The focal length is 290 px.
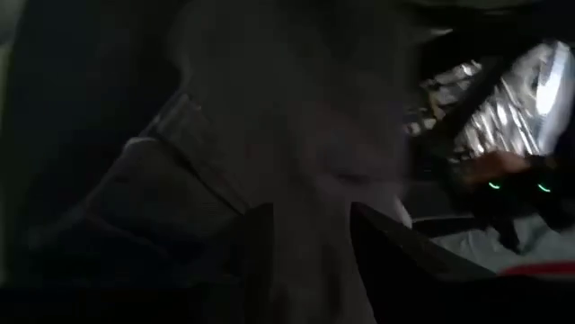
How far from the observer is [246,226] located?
3.24 inches

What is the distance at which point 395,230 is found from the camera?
8.0cm

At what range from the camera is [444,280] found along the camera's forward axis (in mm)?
55

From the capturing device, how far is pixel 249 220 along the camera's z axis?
0.086 meters
